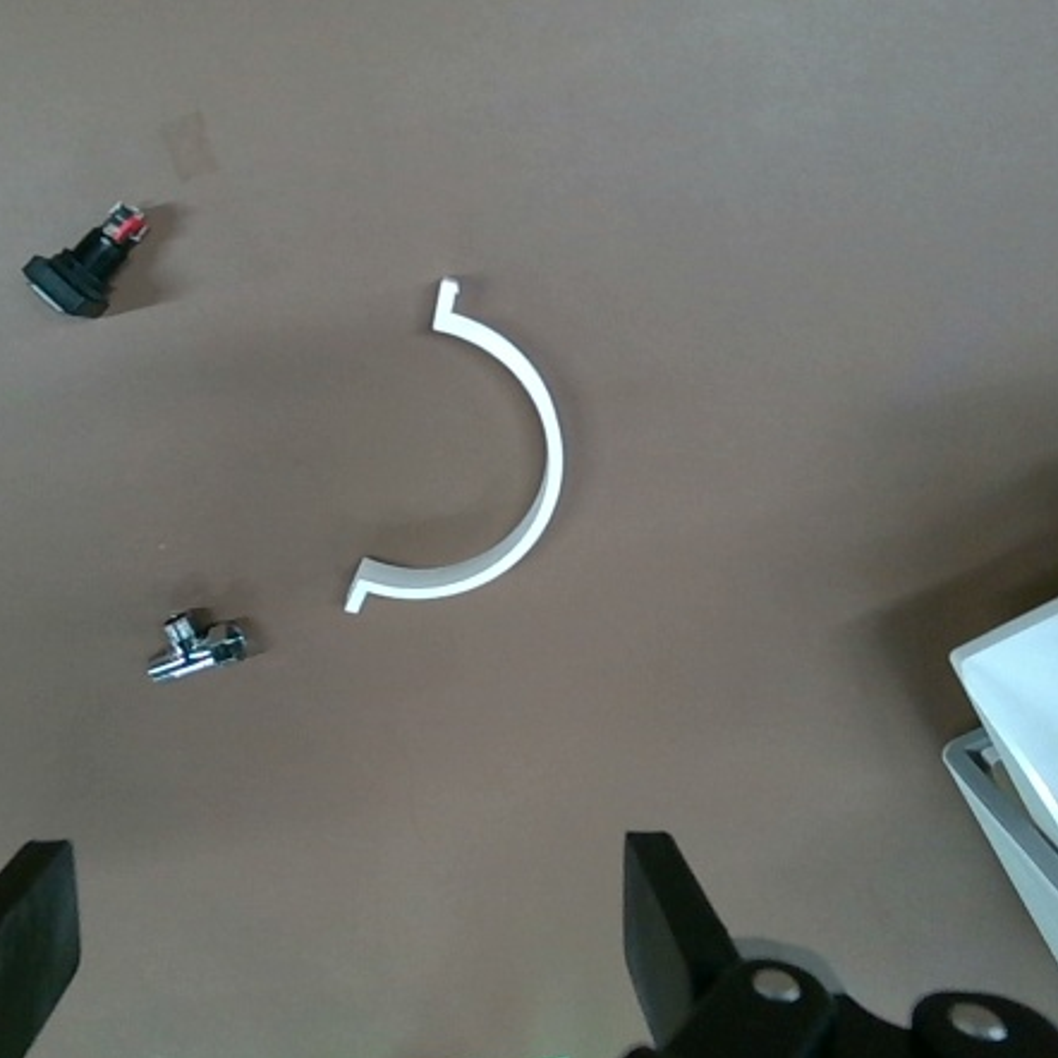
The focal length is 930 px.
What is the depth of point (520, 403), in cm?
50.6
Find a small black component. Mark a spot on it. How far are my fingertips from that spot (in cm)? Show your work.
Where the fingertips would meet: pixel (356, 856), depth: about 16.4 cm
Small black component: pixel (75, 278), depth: about 46.5 cm
Ahead = object depth - fingertip depth = 46.5 - 16.4 = 30.1 cm
Right of the fingertips: about -16.0 cm
Down from the fingertips: about -17.7 cm
Straight-line distance = sqrt(ahead^2 + right^2 + down^2) = sqrt(30.1^2 + (-16.0)^2 + (-17.7)^2) = 38.4 cm
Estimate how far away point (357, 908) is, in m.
0.628
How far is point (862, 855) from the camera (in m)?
0.585
